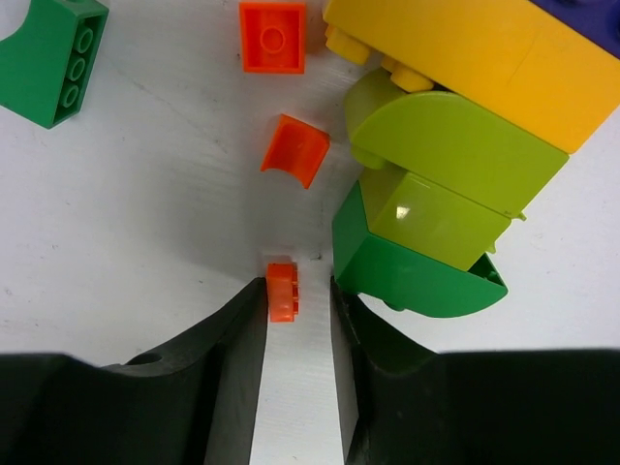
Would a camera move just long enough to touch the green brick located at (375, 266) be too short to touch the purple-blue brick located at (595, 18)? No
A vertical line sweeps across the photo from left to right. Which does it reach last, the green brick located at (375, 266) or the purple-blue brick located at (595, 18)? The purple-blue brick
After rotating the image 180 degrees, would the green brick located at (375, 266) be shown lower than the purple-blue brick located at (595, 18)? No
Suppose the photo is turned upside down. Does the purple-blue brick located at (595, 18) end up nearer the bottom than the green brick located at (375, 266)? Yes
If some code reports x(the purple-blue brick located at (595, 18)) > x(the green brick located at (375, 266)) for this photo, which way across the image, right or left, does its x-axis run? Right
